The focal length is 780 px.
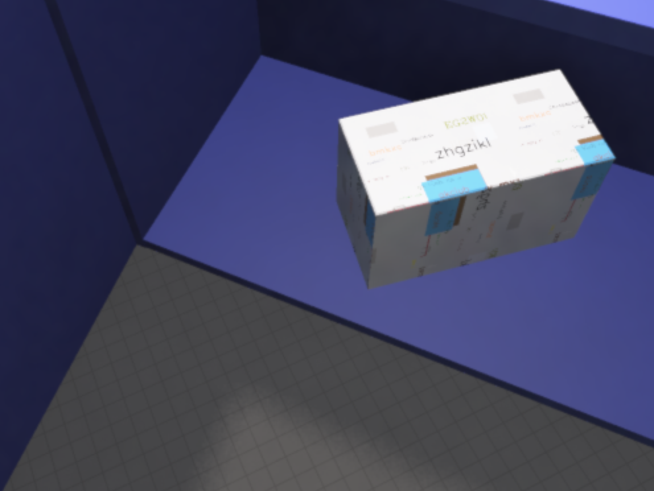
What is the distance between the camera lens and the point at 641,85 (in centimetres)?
41.8

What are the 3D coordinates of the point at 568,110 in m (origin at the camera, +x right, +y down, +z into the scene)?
(0.121, -0.068, 0.397)

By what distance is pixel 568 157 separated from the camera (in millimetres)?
382

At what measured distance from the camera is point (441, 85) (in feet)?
1.56

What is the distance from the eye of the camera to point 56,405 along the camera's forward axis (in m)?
0.40

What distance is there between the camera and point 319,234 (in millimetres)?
448

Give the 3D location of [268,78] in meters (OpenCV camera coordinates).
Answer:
(-0.038, -0.110, 0.508)

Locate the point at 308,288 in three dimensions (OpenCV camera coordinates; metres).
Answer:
(-0.010, 0.023, 0.430)

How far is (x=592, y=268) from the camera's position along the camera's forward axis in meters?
0.44

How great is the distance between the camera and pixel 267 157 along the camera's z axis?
47.5 cm

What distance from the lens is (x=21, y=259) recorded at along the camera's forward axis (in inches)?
13.09

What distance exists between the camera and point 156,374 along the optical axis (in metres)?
0.41
